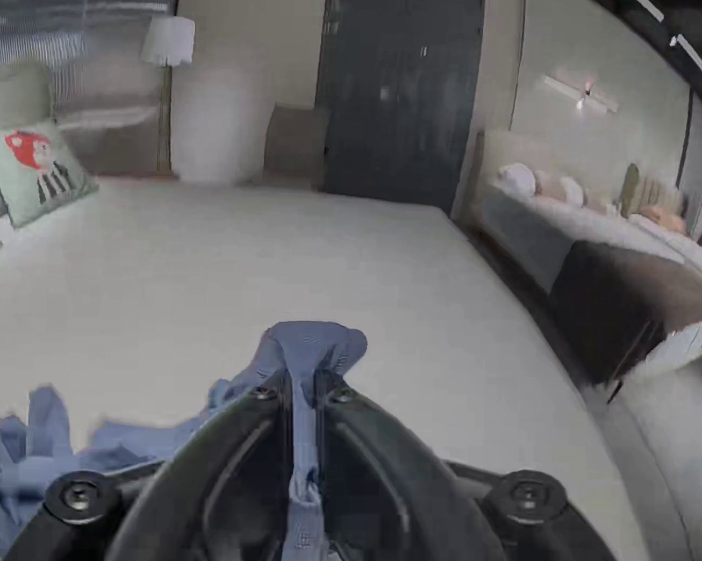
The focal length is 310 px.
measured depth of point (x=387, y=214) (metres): 1.11
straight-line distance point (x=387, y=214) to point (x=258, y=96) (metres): 1.95
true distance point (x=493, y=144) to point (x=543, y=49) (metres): 1.24
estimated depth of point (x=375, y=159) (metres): 2.63
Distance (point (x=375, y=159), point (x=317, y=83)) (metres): 0.87
